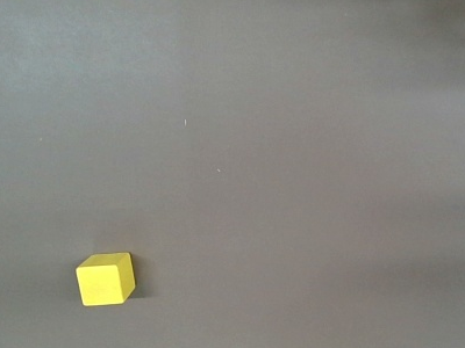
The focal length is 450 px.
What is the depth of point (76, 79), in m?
0.510
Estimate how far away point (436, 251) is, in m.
0.568
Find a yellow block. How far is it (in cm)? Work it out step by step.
Pixel: (106, 282)
Edges: (78, 284), (133, 274)
Size in the image = sqrt((133 - 78)**2 + (284 - 274)**2) = 56 px
Physical size ~ 6.2 cm
Depth = focal length * physical size / size in the image = 450 * 6.2 / 56 = 49.8 cm
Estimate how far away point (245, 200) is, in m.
0.548
